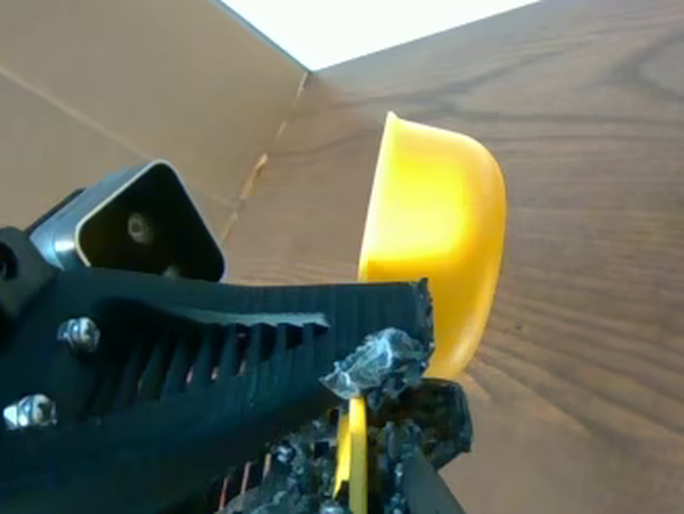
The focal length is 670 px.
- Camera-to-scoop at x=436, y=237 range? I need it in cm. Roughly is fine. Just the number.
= 13
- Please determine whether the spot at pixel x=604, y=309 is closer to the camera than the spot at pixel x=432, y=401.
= No.
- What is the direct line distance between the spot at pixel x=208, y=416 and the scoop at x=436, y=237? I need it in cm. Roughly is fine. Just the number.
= 6
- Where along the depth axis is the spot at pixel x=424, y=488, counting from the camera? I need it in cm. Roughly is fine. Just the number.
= 8
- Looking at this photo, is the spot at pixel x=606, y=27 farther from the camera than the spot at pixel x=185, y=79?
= No.
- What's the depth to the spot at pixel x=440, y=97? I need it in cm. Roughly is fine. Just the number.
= 64
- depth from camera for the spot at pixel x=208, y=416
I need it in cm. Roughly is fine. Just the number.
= 10
